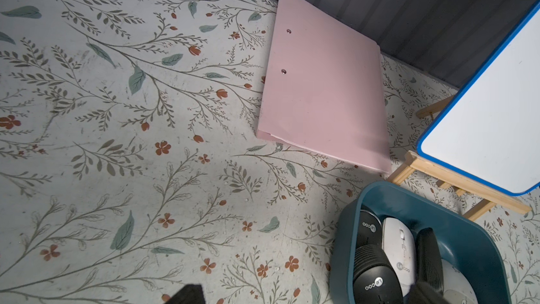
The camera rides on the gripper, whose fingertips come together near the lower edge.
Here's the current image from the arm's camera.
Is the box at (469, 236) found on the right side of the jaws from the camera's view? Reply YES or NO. YES
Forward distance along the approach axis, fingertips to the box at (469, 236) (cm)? The box at (469, 236): 18 cm.
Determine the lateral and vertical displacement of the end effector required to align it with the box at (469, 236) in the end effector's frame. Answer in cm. Shift 25 cm to the right and 14 cm down.
